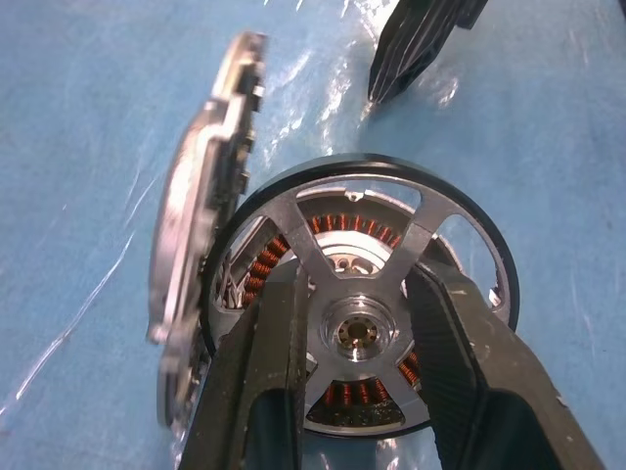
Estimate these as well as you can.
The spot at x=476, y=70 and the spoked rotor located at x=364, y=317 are 23 centimeters apart.
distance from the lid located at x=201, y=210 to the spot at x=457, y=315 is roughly 5 centimeters
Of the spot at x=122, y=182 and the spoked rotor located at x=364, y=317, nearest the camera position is the spoked rotor located at x=364, y=317.
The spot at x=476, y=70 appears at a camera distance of 26 centimeters.
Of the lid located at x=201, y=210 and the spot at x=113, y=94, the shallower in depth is the lid located at x=201, y=210.
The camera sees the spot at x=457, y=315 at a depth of 7 centimeters.
